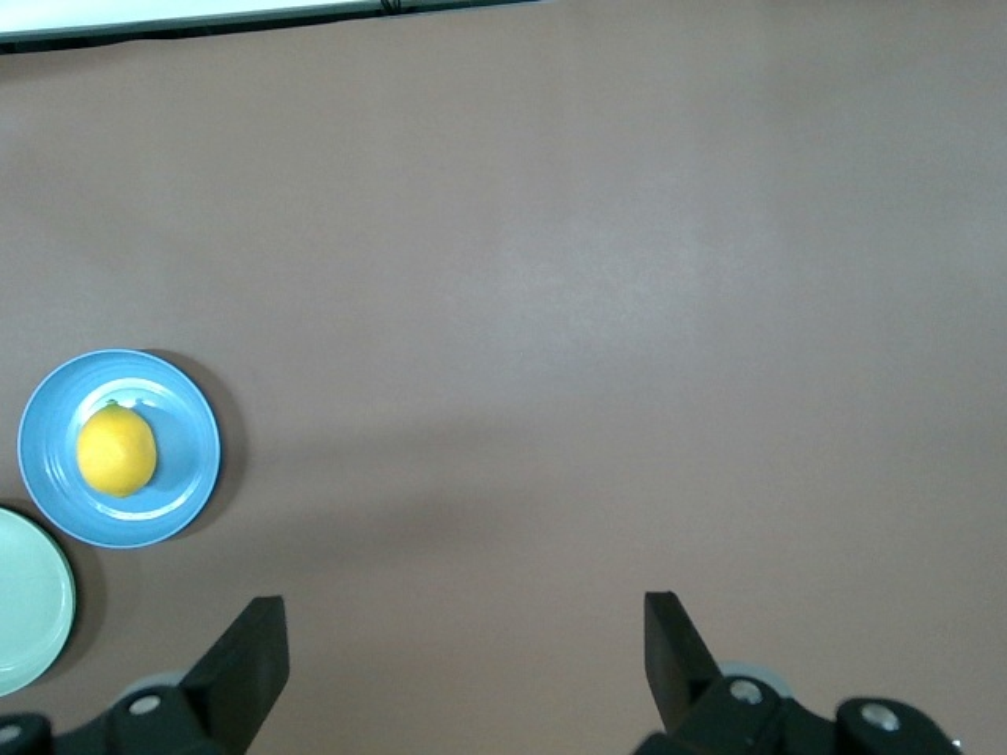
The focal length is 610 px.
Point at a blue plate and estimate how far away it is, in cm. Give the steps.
Location: (137, 381)
Edge pixels: (19, 449), (219, 449)
Size in pixels = 219 - 19 = 200 px
True size ≈ 19.3 cm
Depth = focal length × true size / size in pixels = 610 × 19.3 / 200 = 58.9 cm
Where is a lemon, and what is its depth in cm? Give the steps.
Location: (117, 452)
Edge pixels: (87, 423), (146, 481)
Size in pixels = √((146 - 87)² + (481 - 423)²) = 83 px
True size ≈ 7.5 cm
Depth = focal length × true size / size in pixels = 610 × 7.5 / 83 = 55.1 cm
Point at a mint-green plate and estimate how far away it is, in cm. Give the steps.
Location: (36, 578)
Edge pixels: (37, 527), (37, 677)
Size in pixels = 677 - 527 = 150 px
True size ≈ 14.9 cm
Depth = focal length × true size / size in pixels = 610 × 14.9 / 150 = 60.6 cm
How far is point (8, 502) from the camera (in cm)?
61.3
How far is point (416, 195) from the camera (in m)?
0.607
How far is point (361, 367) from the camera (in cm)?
61.5
